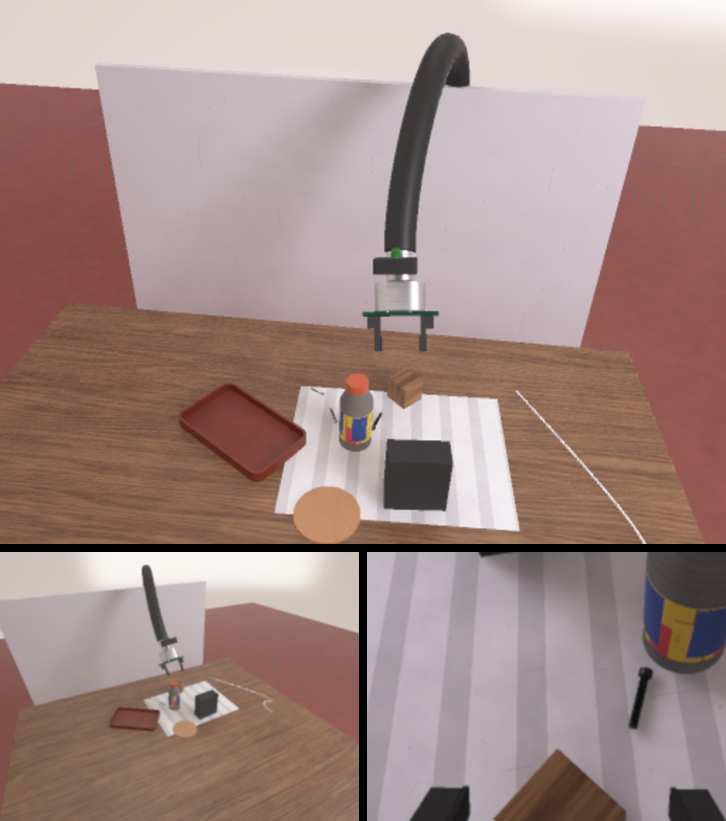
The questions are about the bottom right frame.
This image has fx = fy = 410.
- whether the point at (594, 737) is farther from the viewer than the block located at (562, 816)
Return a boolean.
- True
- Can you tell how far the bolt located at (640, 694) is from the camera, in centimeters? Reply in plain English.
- The bolt located at (640, 694) lies at roughly 21.3 cm from the camera.
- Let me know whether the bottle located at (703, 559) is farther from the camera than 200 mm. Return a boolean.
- False
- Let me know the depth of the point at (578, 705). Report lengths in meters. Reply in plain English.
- From the lens, the point at (578, 705) is about 0.224 m away.
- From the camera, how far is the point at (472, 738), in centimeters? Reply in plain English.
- The distance between the lens and the point at (472, 738) is 22.8 cm.
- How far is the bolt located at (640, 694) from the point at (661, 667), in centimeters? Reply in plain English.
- The direct distance between the bolt located at (640, 694) and the point at (661, 667) works out to 2.2 cm.
